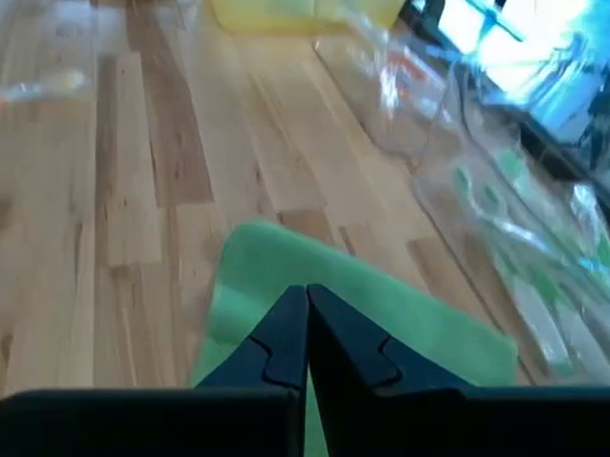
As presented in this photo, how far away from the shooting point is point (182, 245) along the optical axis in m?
0.282

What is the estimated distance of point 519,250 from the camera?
0.306 m

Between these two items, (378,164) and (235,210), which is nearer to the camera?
(235,210)

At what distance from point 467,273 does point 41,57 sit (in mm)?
445

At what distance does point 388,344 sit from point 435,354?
7.24 inches

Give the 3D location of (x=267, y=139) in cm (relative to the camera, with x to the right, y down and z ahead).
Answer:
(-3.5, -8.1, 37.2)

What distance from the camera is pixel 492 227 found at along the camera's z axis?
32.5 centimetres

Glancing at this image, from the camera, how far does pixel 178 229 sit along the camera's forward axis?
0.290 meters

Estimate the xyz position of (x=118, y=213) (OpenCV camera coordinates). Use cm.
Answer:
(-13.5, -1.1, 28.8)

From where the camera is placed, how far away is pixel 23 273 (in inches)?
9.64

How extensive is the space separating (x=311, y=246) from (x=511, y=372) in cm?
14.3

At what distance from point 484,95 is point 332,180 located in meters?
0.231

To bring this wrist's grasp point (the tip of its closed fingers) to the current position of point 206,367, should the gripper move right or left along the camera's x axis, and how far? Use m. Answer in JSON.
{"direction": "left", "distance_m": 0.057}

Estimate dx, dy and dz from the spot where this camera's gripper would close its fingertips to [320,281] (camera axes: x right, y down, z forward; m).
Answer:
(0.008, 0.015, 0.155)

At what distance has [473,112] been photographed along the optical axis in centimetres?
44.5

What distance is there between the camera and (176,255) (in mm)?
275

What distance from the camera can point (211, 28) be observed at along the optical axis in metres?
0.489

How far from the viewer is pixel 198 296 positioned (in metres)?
0.259

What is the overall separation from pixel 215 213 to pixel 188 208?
21 mm

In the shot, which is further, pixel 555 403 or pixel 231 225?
pixel 231 225

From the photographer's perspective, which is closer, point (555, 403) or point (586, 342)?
point (555, 403)

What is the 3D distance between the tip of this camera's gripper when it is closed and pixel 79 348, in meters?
0.179

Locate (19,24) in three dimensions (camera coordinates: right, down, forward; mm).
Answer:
(-315, -225, 426)

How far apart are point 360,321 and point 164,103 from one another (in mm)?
359

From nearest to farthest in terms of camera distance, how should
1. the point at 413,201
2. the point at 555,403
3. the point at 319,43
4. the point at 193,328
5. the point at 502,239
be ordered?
the point at 555,403 < the point at 193,328 < the point at 502,239 < the point at 413,201 < the point at 319,43

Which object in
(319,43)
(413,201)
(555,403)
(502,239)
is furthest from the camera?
(319,43)

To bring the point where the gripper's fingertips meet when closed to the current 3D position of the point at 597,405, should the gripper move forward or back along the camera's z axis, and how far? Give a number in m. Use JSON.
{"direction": "back", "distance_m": 0.073}
